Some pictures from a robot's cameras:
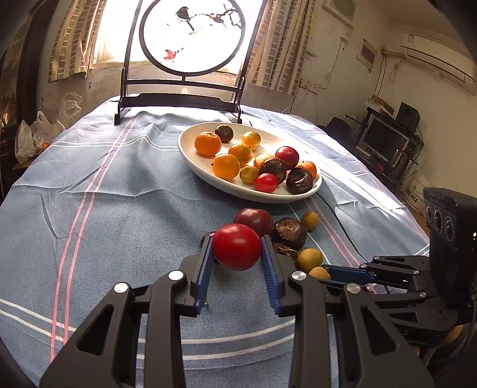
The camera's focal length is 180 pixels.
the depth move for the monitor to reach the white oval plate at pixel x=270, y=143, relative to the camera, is closer
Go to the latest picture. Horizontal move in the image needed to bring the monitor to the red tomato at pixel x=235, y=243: left.
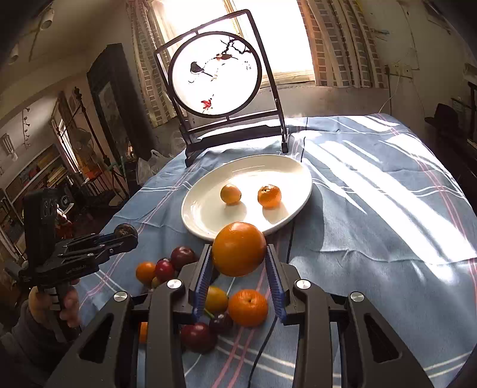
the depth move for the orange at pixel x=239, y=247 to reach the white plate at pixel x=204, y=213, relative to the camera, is farther
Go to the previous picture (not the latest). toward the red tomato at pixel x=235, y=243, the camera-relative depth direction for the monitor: closer
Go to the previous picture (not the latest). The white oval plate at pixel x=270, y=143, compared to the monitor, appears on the left side in the image.
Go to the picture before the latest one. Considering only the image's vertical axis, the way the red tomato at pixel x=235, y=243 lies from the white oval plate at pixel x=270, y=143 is down.
